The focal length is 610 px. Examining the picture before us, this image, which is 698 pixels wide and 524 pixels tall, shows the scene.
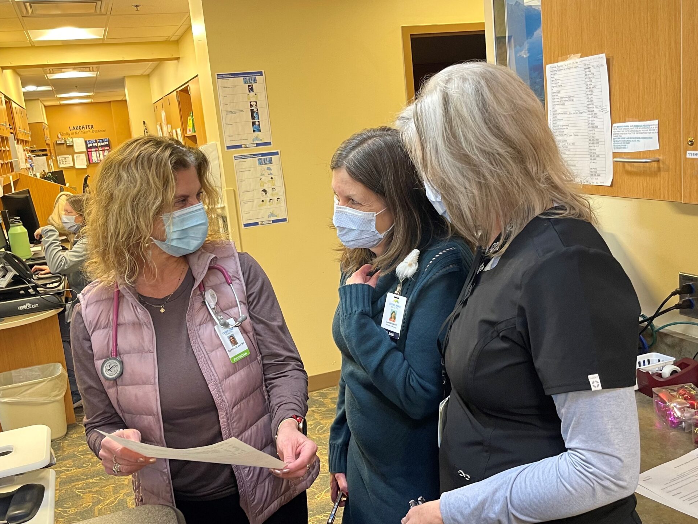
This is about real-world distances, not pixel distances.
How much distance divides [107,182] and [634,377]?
4.04 feet

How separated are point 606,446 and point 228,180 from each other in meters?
3.15

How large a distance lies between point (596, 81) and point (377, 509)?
3.71 ft

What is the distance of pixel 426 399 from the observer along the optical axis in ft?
4.07

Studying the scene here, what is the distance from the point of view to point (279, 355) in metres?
1.57

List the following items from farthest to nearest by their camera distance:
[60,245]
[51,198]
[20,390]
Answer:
[51,198]
[60,245]
[20,390]

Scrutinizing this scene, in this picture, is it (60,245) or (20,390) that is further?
(60,245)

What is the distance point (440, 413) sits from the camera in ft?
3.94

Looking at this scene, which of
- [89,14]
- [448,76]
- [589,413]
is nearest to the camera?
[589,413]

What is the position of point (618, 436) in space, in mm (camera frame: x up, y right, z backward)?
(-245, 378, -857)

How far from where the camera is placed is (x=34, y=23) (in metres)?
5.54

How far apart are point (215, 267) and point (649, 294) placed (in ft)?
4.38

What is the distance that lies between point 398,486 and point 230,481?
1.41ft

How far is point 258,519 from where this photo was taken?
4.78ft

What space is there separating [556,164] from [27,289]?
3.54 meters

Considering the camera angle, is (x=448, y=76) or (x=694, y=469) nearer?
(x=448, y=76)

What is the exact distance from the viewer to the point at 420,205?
140 centimetres

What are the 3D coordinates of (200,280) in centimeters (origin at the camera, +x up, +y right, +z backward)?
(-5, -36, -149)

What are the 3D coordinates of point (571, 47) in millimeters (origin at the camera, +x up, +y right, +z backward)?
(544, 564, -1548)

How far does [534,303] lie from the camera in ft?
2.94

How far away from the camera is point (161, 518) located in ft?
4.03

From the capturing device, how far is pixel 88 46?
6.73 m
